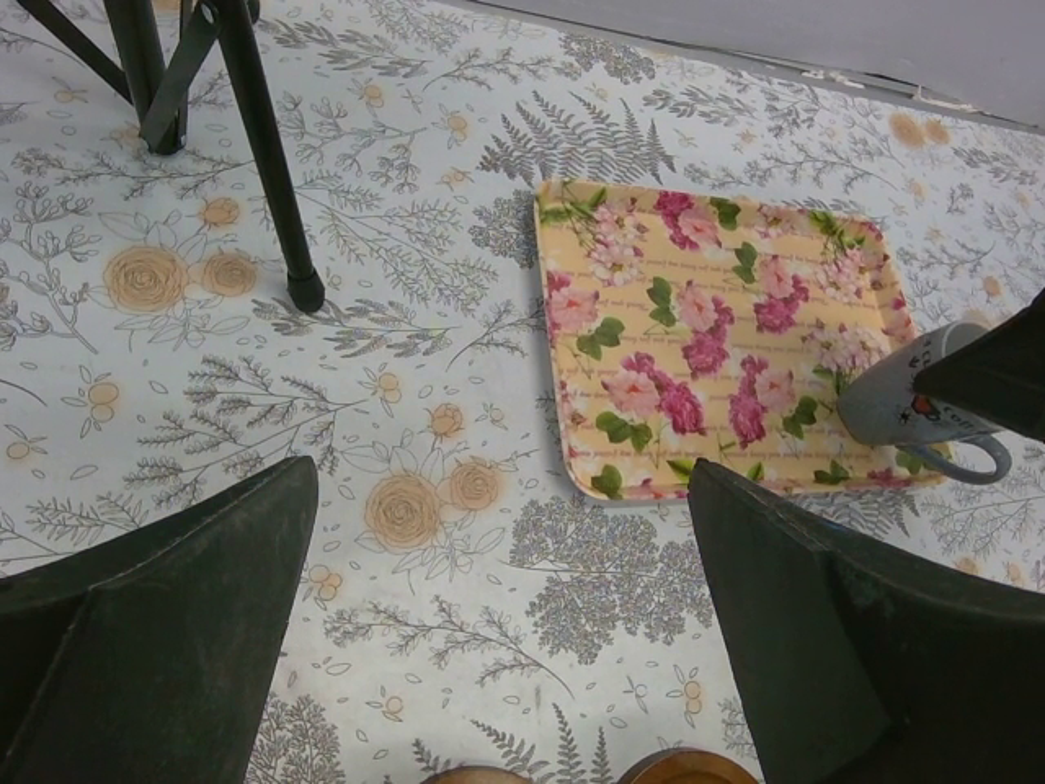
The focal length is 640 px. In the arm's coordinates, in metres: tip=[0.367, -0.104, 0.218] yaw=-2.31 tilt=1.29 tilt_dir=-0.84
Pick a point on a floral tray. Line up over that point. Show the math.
Floral tray: at (712, 322)
Going straight down, the gripper lands at: (381, 576)
Error right in the picture ~ 0.207 m
Error up in the picture ~ 0.174 m
Picture right, in the arm's axes = (cos(yaw), sin(yaw)) = (cos(-2.31), sin(-2.31)) = (-0.674, -0.739)
Picture up, in the arm's axes = (-sin(yaw), cos(yaw)) = (0.739, -0.674)
Move = error right * picture right + error up * picture up = 0.207 * (-0.674, -0.739) + 0.174 * (0.739, -0.674) = (-0.011, -0.270) m
Target = tip + move = (0.367, -0.104) + (-0.011, -0.270) = (0.356, -0.374) m
Distance to move = sqrt((-0.011)**2 + (-0.270)**2) = 0.270 m
Lined up to begin with (within 0.02 m)? 0.270 >= 0.02, so no
